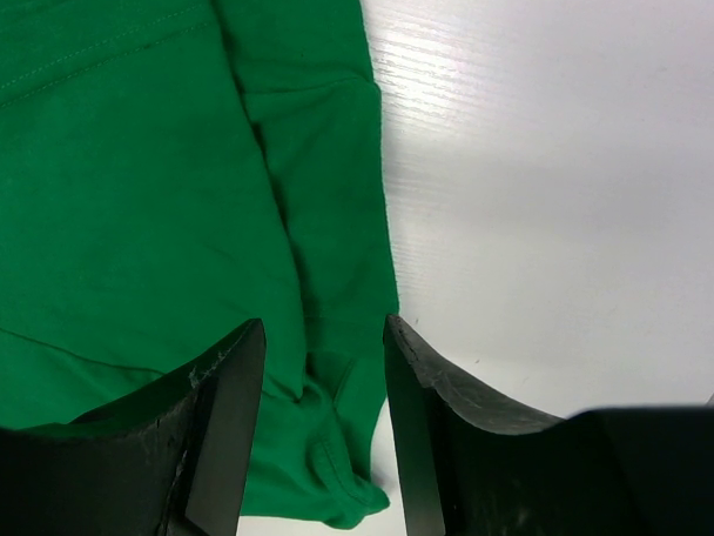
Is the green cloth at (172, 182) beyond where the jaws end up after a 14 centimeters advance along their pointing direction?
No.
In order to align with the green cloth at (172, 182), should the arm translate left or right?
Left.
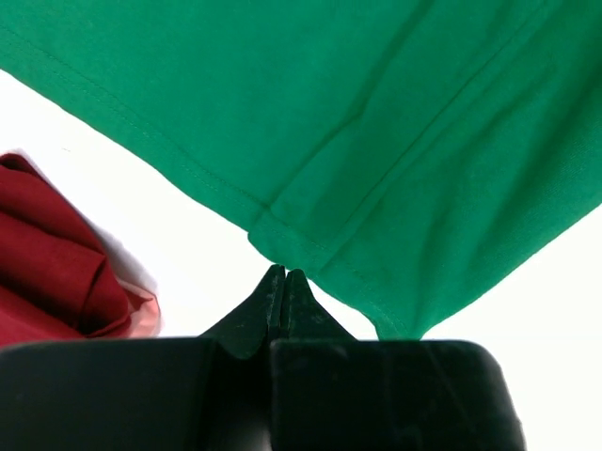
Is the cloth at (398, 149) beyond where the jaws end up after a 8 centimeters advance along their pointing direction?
No.
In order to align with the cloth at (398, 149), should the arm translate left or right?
Right.
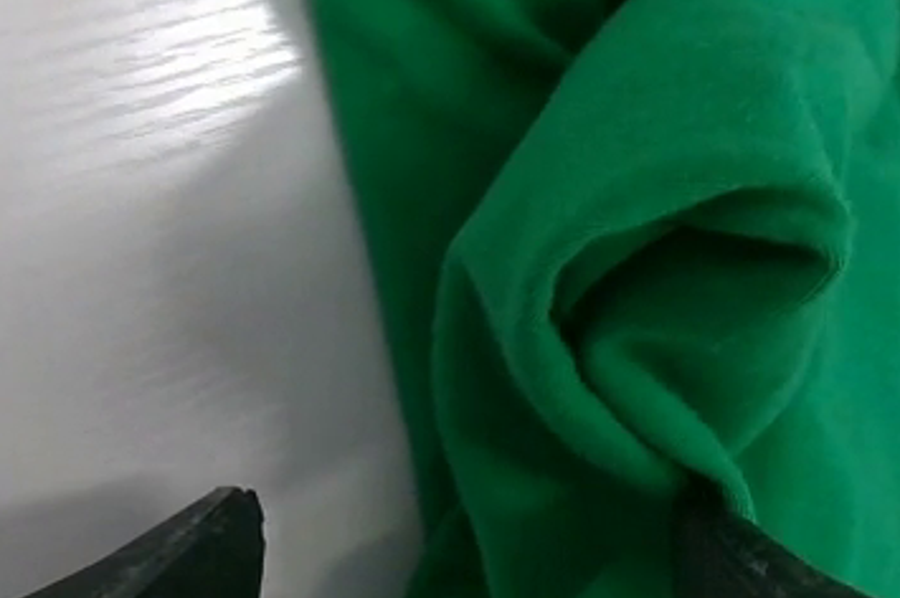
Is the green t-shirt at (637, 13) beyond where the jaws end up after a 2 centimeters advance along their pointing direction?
Yes.
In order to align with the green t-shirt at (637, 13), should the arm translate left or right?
Right.
